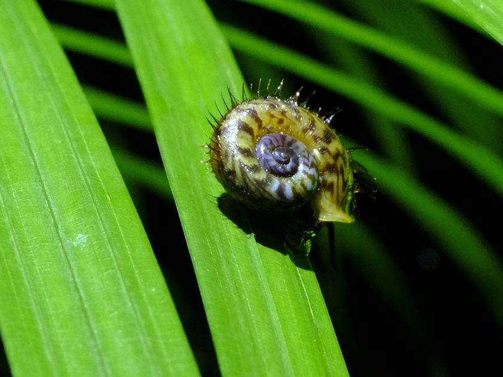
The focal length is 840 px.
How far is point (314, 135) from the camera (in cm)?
7.9
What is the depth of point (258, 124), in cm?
7.7
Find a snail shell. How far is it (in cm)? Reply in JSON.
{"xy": [282, 160], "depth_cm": 7.6}
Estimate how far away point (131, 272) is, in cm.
5.7
